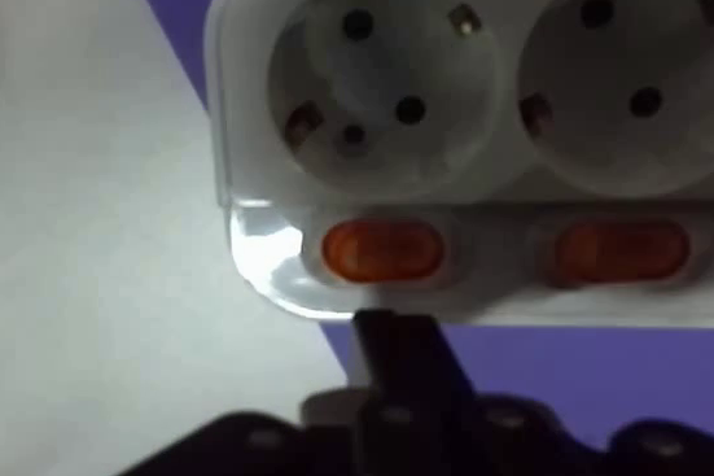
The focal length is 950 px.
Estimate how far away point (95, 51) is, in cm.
21.3
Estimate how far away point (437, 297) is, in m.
0.18
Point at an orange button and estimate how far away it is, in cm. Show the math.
Position in the image: (375, 250)
Edge pixels: (322, 251), (445, 251)
Span in the image = 445 − 322 = 123 px
Actual span ≈ 2.3 cm
Depth = focal length × actual span ÷ span in the image = 950 × 2.3 ÷ 123 = 17.8 cm
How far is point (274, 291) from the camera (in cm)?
18.8
